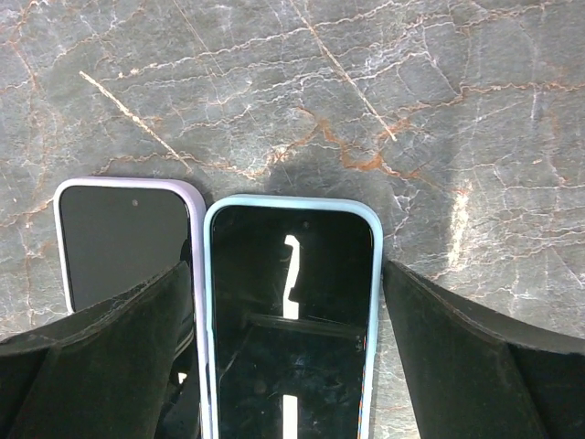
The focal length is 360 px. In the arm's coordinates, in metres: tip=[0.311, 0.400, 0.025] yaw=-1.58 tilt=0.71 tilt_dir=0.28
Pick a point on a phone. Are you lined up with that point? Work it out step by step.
Phone: at (293, 264)
Spot straight below the gripper: (286, 269)
Gap right in the image ≈ 0.003 m
Gap up in the image ≈ 0.002 m
Image right, in the arm's axes = (cos(yaw), sin(yaw)) = (cos(-1.58), sin(-1.58)) = (-0.009, -1.000)
Image up, in the arm's axes = (-sin(yaw), cos(yaw)) = (1.000, -0.009)
Move = gap right * image right + gap up * image up = 0.003 * (-0.009, -1.000) + 0.002 * (1.000, -0.009) = (0.002, -0.003) m
Goal = tip + move = (0.311, 0.400) + (0.002, -0.003) = (0.313, 0.397) m
Length of the move = sqrt(0.002^2 + (-0.003)^2) = 0.004 m
Lined up (within 0.02 m)? 0.004 < 0.02, so yes
